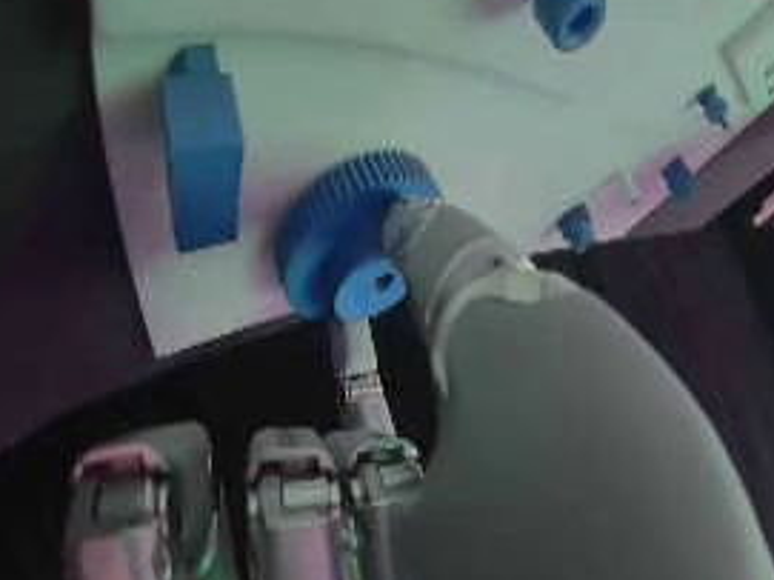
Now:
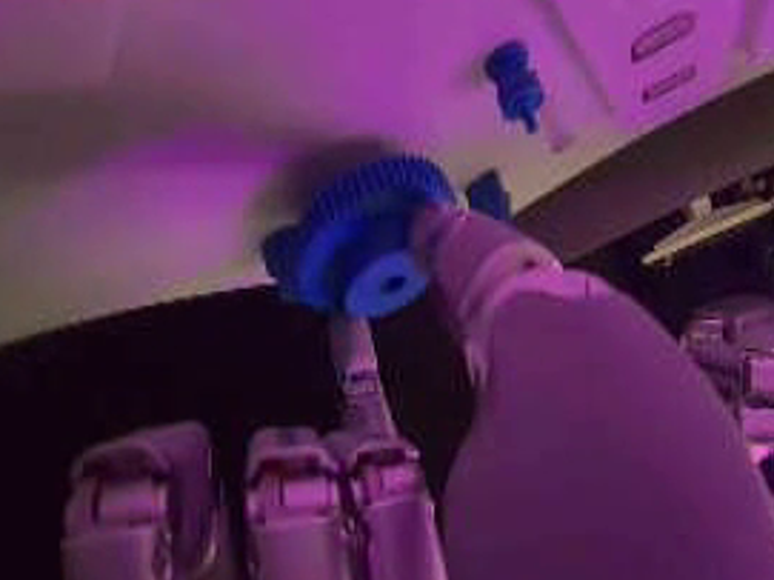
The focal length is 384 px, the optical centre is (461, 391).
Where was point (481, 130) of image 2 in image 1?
[683, 131]
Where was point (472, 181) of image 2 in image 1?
[667, 165]
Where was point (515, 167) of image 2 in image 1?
[690, 151]
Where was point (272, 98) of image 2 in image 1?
[622, 123]
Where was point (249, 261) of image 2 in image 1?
[546, 229]
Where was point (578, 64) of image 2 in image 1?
[735, 85]
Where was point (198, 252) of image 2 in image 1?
[532, 219]
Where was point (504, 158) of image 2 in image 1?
[686, 146]
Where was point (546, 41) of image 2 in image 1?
[724, 80]
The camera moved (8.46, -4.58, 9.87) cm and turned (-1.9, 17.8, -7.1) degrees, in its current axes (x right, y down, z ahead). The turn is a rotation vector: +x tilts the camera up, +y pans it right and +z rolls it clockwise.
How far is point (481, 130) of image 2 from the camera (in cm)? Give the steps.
In image 1: (683, 131)
Lens distortion: too large to triangulate
Depth by eye ~ 13.8 cm
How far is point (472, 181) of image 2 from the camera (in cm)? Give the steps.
In image 1: (667, 165)
Lens distortion: too large to triangulate
Depth by eye ~ 18.4 cm
